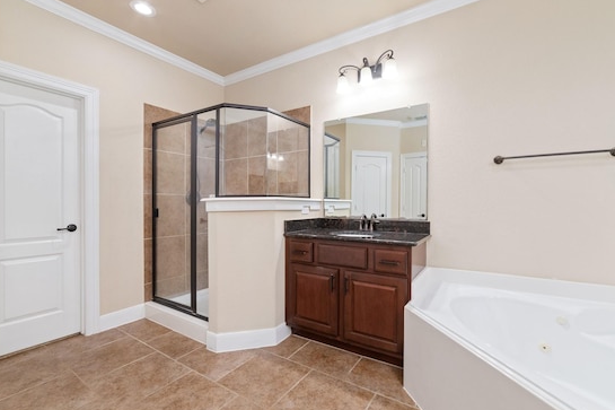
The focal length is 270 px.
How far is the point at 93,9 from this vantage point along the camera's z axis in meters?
2.30

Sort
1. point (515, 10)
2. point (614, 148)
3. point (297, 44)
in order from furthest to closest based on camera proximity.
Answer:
point (297, 44)
point (515, 10)
point (614, 148)

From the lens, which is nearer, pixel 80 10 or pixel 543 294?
pixel 543 294

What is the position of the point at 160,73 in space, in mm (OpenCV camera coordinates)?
(-1518, -1363, 2911)

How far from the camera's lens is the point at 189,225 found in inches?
104

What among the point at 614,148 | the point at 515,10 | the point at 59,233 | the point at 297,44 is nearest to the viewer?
the point at 614,148

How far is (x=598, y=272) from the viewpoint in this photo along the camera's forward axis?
1.62 meters

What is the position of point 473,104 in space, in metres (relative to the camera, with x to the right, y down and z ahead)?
(1.25, -0.75, 2.01)

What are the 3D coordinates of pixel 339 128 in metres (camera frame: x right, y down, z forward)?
(0.32, -0.75, 2.66)

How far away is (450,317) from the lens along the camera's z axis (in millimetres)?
1525

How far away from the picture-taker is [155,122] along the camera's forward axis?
284 cm

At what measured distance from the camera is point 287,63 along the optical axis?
2.96 meters

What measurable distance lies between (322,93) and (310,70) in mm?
290

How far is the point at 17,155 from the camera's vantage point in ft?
6.86

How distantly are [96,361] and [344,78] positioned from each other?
2.97m

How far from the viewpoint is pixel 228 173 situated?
7.90ft

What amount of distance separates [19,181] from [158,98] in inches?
53.3

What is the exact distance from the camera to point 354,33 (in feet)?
8.17

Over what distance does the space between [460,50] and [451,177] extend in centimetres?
98

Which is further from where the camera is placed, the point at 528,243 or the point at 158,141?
the point at 158,141

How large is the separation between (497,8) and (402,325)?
2.33 m

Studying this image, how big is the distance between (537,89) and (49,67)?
359cm

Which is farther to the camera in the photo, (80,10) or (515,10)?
(80,10)
